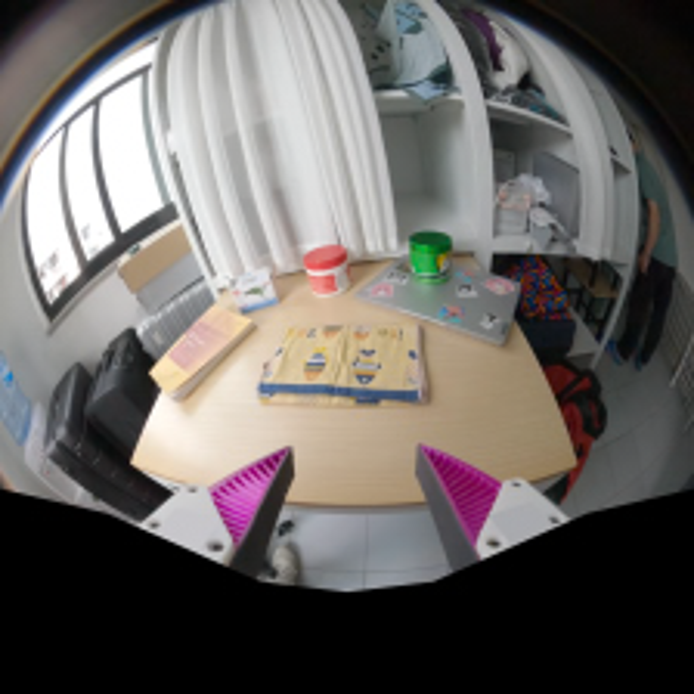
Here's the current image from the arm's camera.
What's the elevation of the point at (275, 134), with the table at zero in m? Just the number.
0.383
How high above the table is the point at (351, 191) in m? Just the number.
0.204
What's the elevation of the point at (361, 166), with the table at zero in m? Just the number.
0.257
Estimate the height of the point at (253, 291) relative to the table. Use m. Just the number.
0.048
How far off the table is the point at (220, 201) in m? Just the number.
0.260
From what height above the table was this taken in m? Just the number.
0.314
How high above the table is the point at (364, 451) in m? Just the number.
0.000
